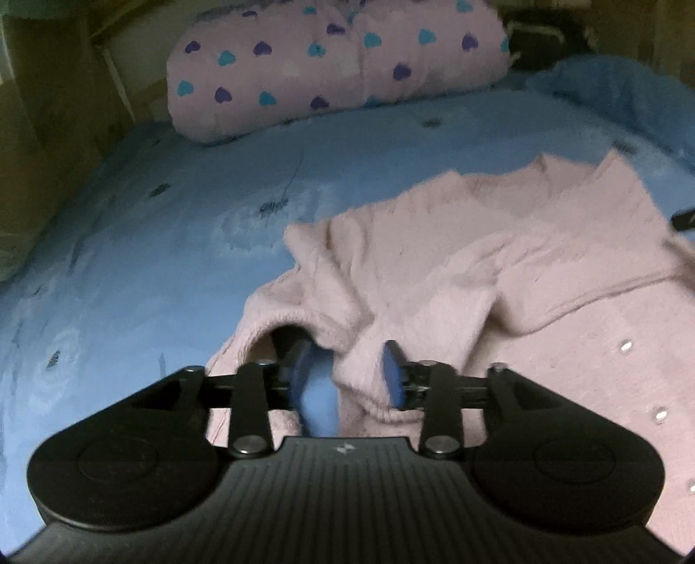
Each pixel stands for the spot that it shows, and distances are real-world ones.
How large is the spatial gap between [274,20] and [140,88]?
35.83 inches

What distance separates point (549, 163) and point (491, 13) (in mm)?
496

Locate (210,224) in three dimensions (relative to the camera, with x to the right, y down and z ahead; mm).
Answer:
(-197, -69, 435)

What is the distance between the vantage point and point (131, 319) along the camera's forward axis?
0.32m

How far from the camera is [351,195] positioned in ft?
1.32

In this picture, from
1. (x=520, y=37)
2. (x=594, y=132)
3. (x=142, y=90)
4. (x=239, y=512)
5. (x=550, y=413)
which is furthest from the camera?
(x=142, y=90)

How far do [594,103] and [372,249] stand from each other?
2.342 feet

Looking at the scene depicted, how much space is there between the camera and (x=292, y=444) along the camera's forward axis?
2.41 inches

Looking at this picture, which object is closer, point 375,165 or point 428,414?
point 428,414

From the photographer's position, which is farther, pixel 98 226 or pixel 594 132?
pixel 98 226

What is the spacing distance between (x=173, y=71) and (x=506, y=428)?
862 millimetres

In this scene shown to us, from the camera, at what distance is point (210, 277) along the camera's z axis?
341 millimetres

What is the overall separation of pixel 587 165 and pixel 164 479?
503 millimetres

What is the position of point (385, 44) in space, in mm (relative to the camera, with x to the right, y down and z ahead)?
(83, -492, 575)

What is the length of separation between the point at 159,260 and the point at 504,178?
0.47m

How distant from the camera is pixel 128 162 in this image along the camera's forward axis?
3.066 feet

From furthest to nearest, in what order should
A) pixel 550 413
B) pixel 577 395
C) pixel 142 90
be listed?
pixel 142 90, pixel 577 395, pixel 550 413

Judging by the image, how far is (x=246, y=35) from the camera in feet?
1.88

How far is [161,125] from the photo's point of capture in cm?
112.3

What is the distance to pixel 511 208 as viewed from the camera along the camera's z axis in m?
0.32

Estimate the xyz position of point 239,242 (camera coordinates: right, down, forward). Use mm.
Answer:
(-131, -37, 379)

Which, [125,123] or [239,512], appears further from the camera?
[125,123]

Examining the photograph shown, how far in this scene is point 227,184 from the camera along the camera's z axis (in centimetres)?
53.0
